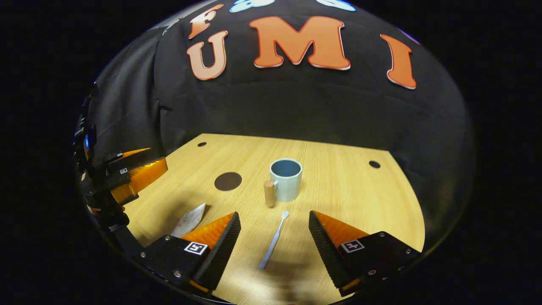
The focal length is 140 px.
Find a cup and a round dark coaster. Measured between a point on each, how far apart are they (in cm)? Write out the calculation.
Cup: at (285, 168), depth ≈ 35.2 cm
Round dark coaster: at (228, 180), depth ≈ 40.9 cm
Offset in the image plane ≈ 17.7 cm
Depth offset = 40.9 - 35.2 = 5.7 cm
Distance = √(offset in the image plane² + depth offset²) = √(17.7² + 5.7²) = 18.6 cm
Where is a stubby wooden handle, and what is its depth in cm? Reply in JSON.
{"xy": [268, 184], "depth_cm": 27.6}
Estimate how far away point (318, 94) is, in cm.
46.6
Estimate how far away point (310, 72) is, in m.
0.410
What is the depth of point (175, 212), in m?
0.278
